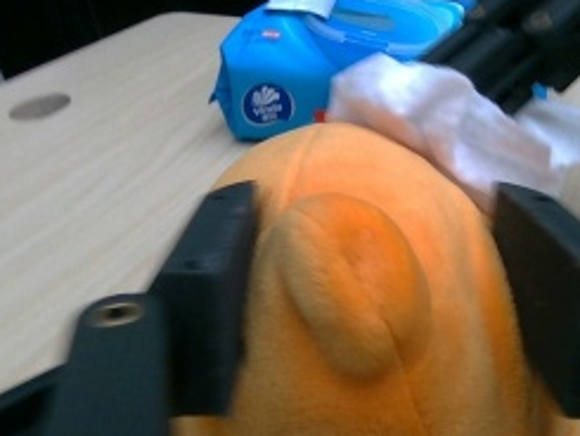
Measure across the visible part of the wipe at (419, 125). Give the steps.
True size ≈ 6.4 cm
Endpoints: (329, 99), (567, 169)
Apparent size = sqrt((567 - 329)^2 + (169 - 99)^2) = 248 px
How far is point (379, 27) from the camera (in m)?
0.341
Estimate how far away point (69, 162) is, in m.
0.355
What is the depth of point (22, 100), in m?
0.448
